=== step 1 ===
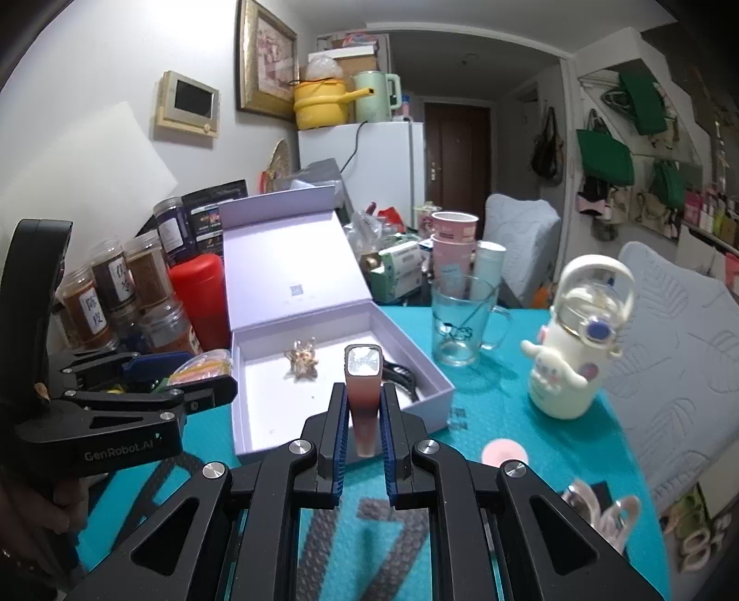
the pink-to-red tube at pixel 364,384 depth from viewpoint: 4 inches
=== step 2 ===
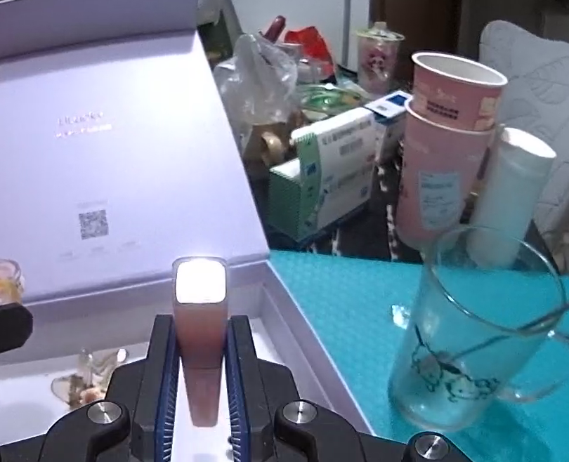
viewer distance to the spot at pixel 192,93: 13 inches
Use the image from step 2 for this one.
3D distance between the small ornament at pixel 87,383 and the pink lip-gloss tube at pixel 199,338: 6 inches
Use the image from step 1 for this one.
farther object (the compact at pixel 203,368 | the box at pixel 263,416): the box
